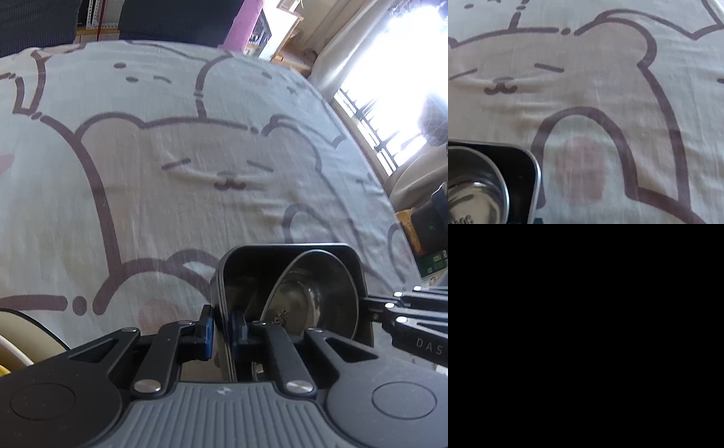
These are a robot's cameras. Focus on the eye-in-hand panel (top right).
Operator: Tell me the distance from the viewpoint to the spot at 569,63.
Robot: It's roughly 0.294 meters from the lens.
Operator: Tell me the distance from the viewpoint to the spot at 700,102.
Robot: It's roughly 0.261 meters from the lens.
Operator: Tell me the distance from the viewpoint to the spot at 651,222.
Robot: It's roughly 0.194 meters from the lens.
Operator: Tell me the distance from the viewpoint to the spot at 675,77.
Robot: It's roughly 0.281 meters from the lens.
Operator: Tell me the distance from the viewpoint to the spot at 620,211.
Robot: It's roughly 0.199 meters from the lens.
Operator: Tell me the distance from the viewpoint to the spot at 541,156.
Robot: It's roughly 0.228 meters from the lens.
